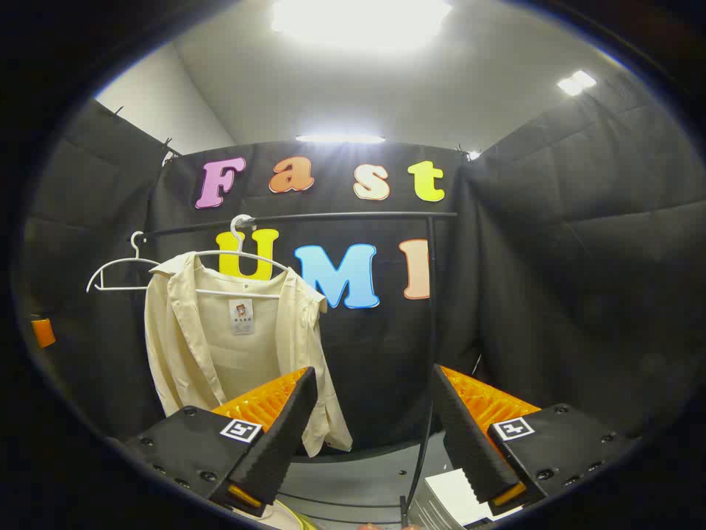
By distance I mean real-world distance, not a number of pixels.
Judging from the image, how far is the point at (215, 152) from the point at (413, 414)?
approx. 198.8 cm

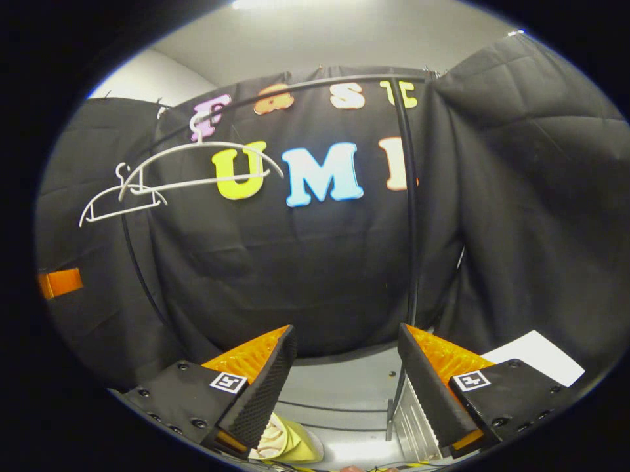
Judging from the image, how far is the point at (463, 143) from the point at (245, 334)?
approx. 166.0 cm

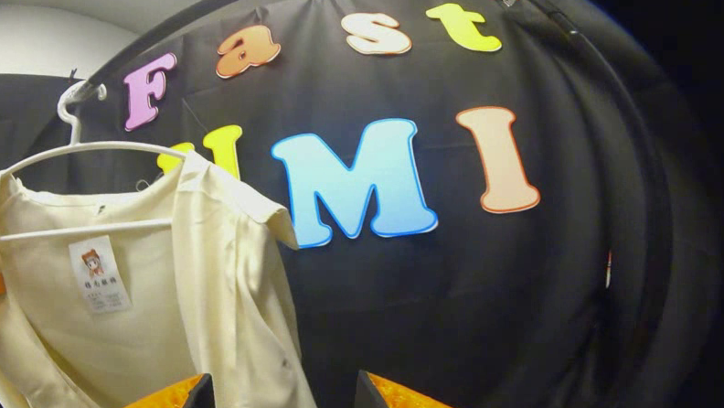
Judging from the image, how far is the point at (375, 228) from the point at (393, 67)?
approx. 49.3 cm

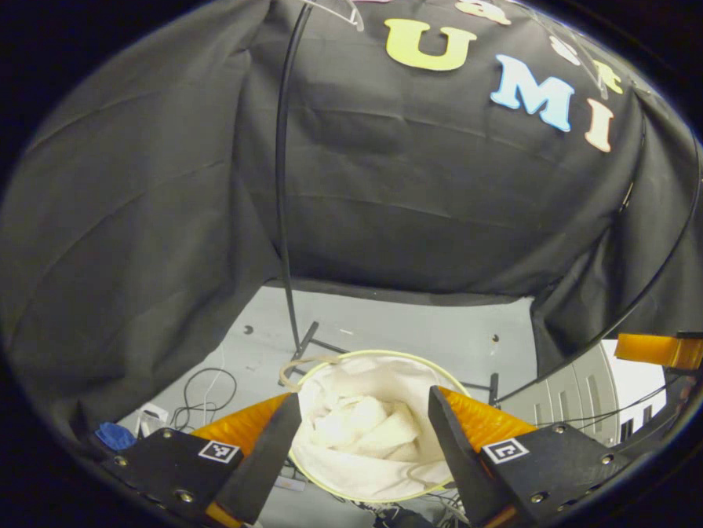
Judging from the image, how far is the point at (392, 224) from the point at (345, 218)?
approx. 19.4 cm

